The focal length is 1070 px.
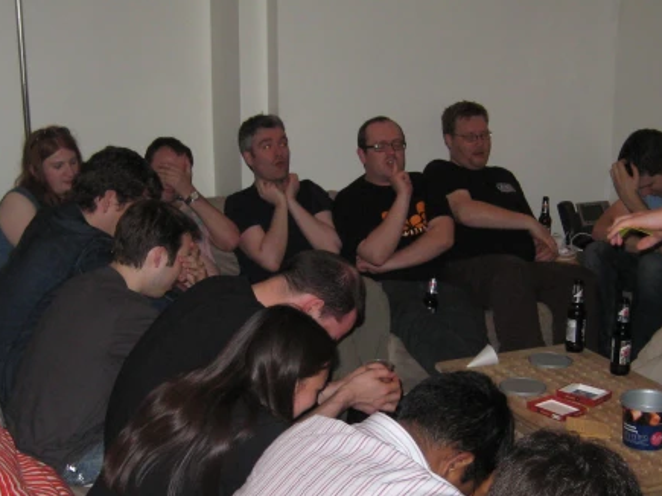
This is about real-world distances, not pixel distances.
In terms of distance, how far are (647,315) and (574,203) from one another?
4.57 feet

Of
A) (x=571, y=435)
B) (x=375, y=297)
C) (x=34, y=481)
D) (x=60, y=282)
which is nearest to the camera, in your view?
(x=571, y=435)

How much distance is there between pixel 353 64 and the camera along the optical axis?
5.04m

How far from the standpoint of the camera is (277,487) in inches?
63.6

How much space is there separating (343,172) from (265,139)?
85 cm

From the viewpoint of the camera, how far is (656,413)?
2.60m

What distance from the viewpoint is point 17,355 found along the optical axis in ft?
10.4

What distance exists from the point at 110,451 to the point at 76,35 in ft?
11.1

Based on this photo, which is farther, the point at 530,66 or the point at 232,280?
the point at 530,66

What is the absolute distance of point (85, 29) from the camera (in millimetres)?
4978

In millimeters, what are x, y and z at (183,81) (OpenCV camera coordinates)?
(-710, -800, 5204)

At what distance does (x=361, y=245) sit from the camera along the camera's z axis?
4.29 metres

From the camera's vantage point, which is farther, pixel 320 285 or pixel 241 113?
pixel 241 113

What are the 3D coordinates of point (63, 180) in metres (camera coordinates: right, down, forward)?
(-1.02, -0.26, 4.09)

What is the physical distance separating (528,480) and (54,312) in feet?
5.74

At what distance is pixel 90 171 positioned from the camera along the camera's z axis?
3.37m

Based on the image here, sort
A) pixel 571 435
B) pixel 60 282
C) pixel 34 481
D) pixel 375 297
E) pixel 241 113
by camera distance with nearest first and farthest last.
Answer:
pixel 571 435 → pixel 34 481 → pixel 60 282 → pixel 375 297 → pixel 241 113

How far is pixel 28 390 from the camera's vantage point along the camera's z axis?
2762 mm

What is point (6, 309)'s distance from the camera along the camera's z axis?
3.16 meters

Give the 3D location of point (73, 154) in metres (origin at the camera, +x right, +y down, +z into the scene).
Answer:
(-0.98, -0.36, 4.13)

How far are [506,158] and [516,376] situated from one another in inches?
97.0

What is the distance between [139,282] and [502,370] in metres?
1.13
